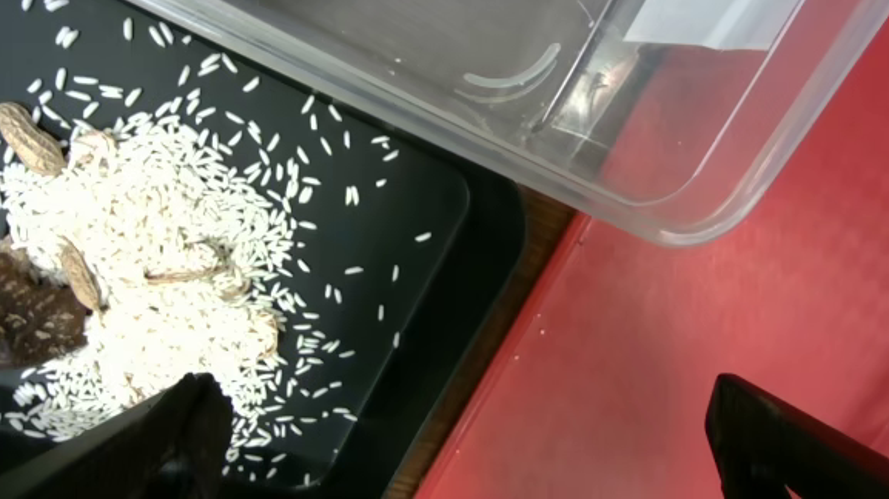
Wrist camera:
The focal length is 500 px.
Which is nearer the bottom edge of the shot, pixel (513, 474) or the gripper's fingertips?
Pixel (513, 474).
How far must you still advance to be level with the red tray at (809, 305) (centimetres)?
15.2
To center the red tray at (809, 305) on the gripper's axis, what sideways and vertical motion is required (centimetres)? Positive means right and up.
(18.5, -8.6)
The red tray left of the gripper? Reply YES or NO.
NO.
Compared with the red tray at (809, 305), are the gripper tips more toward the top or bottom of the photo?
Bottom.
